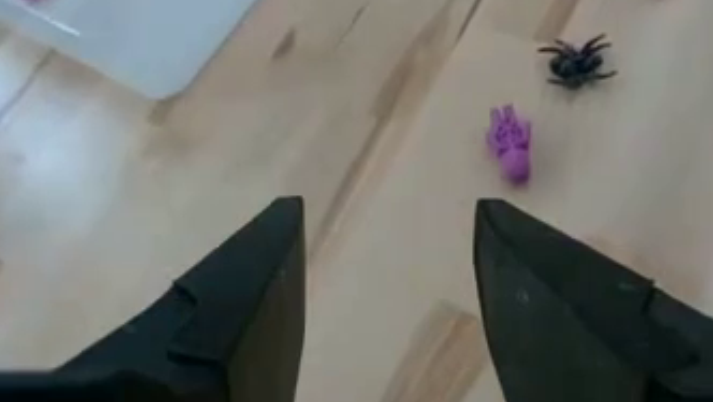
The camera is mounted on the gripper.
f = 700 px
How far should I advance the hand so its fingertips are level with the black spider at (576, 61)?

Only counting the approach direction, the black spider at (576, 61) is forward of the fingertip plane by 201 mm.

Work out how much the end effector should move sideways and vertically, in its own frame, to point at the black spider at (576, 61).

The sideways and vertical offset from the gripper's axis to the black spider at (576, 61) is 99 mm right and 31 mm down.

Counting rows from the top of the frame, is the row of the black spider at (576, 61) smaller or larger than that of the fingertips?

The row number is smaller for the black spider at (576, 61).

